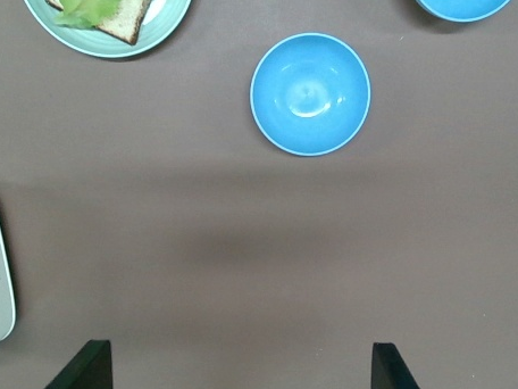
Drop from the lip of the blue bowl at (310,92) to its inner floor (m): 0.039 metres
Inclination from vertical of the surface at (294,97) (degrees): 86°
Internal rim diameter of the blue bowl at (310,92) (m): 0.120 metres
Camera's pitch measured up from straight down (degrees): 14°
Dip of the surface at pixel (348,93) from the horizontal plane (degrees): 50°
